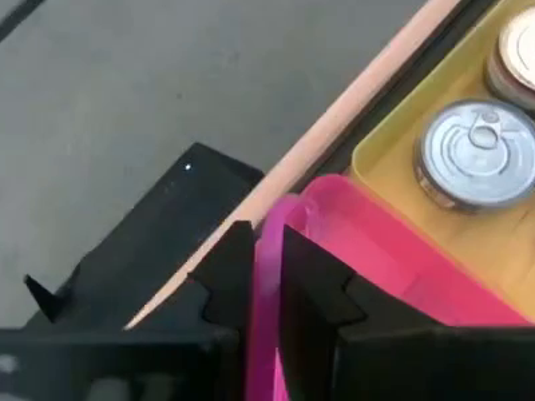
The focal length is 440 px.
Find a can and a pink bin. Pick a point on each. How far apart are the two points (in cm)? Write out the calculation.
Can: at (482, 158), depth ~ 31.5 cm
Pink bin: at (340, 218), depth ~ 34.9 cm
Difference across the image ~ 10.7 cm
Depth difference = 34.9 - 31.5 = 3.4 cm
Straight-line distance = sqrt(difference across the image**2 + depth difference**2) = sqrt(10.7**2 + 3.4**2) = 11.2 cm
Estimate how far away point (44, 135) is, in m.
1.55
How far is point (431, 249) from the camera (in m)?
0.28
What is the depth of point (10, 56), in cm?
169.2
